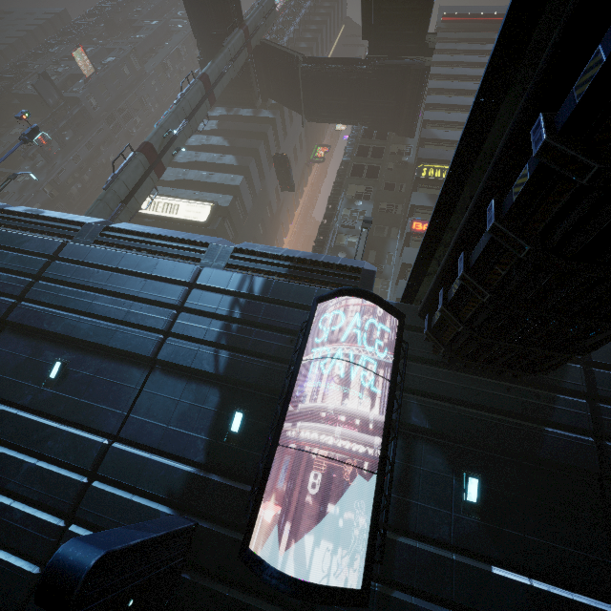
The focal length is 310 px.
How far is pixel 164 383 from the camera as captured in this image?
9.15 m

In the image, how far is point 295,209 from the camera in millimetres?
51719

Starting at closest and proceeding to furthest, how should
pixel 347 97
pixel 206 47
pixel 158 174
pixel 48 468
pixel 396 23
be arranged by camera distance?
pixel 48 468 → pixel 158 174 → pixel 396 23 → pixel 347 97 → pixel 206 47

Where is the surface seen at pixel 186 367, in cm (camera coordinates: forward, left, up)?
(915, 356, -184)

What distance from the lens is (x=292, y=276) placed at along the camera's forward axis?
11125 mm

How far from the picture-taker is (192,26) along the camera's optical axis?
3105cm

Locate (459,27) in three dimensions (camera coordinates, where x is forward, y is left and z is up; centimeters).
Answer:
(3931, -1984, 3581)

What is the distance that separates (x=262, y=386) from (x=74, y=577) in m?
5.18

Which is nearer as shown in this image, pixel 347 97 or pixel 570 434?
pixel 570 434

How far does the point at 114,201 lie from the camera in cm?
1816

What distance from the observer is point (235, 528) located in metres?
7.24

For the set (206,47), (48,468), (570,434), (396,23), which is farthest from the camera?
(206,47)

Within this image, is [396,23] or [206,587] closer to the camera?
[206,587]

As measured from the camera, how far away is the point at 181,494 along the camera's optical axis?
7492 mm

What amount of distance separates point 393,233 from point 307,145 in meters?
32.0

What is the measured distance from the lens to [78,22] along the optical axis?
57469 mm

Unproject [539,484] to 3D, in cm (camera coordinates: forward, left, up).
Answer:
(717, -550, -420)

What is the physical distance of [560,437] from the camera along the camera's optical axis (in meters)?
7.42

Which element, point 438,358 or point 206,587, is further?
point 438,358

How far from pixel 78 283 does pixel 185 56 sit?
222 feet

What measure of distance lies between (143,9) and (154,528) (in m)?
89.4

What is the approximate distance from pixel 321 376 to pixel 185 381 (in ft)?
13.3

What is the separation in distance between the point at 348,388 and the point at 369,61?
3054cm
